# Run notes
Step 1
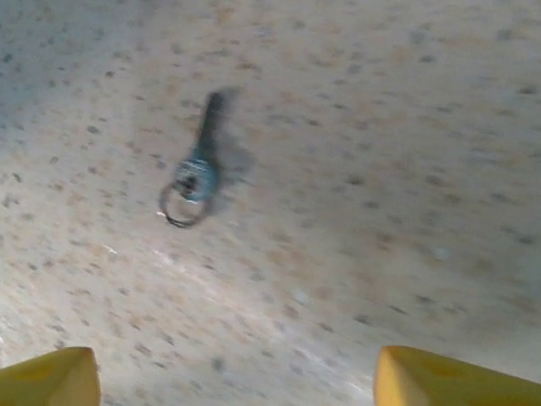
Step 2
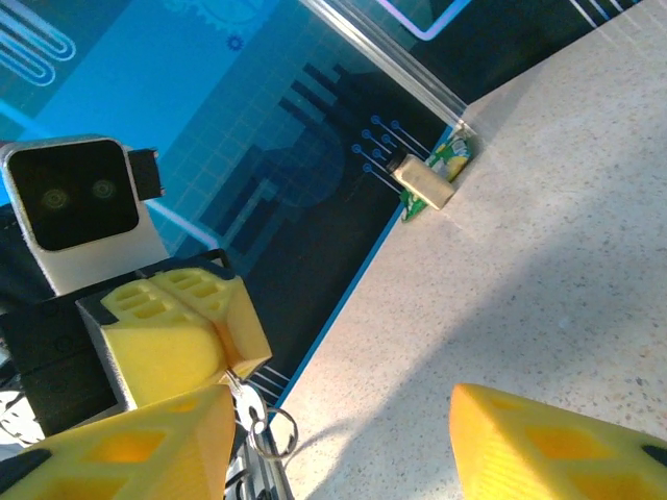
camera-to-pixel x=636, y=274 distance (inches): 10.6
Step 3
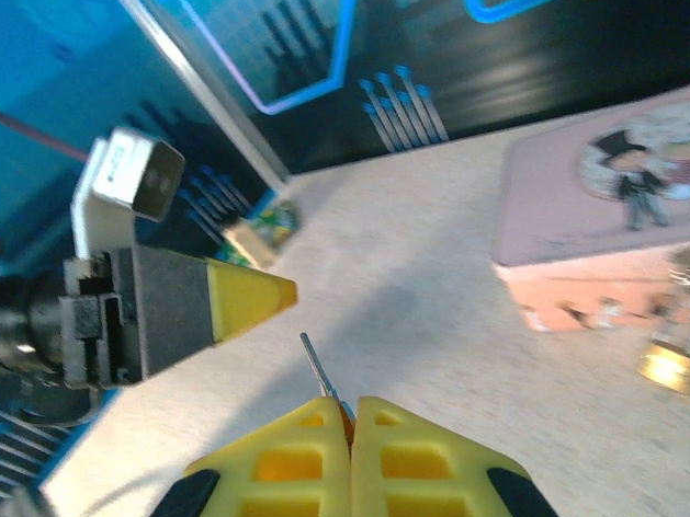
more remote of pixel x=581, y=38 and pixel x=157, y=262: pixel x=581, y=38
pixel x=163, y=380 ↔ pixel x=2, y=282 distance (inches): 18.3
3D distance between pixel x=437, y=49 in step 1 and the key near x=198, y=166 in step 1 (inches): 3.0
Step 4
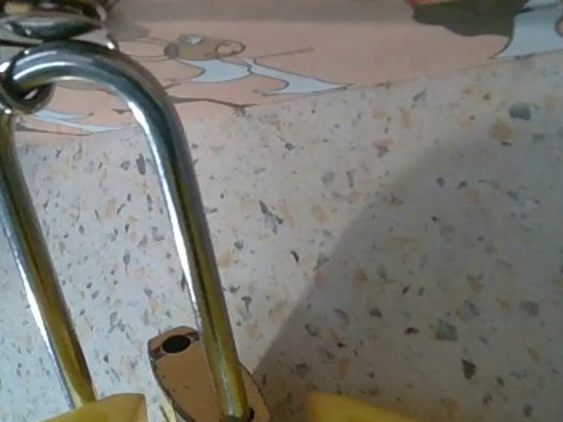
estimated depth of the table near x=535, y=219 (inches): 3.3
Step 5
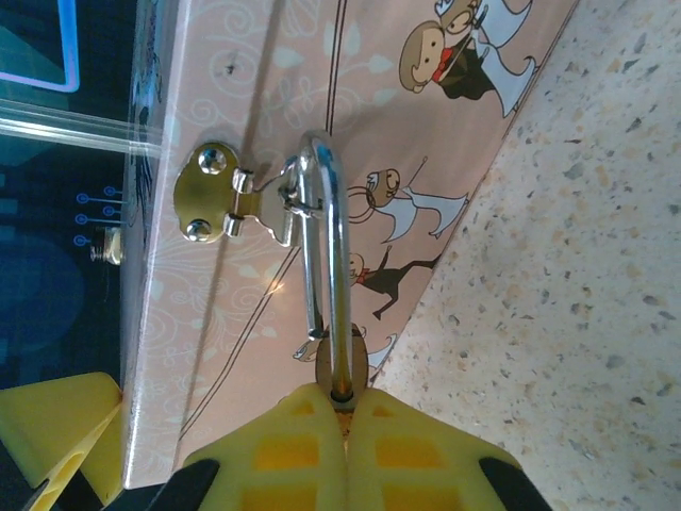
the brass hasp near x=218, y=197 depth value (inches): 3.4
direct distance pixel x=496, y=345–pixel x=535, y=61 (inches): 2.9
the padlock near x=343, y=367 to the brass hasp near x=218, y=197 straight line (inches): 1.7
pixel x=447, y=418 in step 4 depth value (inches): 3.6
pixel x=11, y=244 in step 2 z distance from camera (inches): 8.5
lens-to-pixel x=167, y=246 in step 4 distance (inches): 5.2
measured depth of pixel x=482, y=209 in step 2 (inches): 19.8
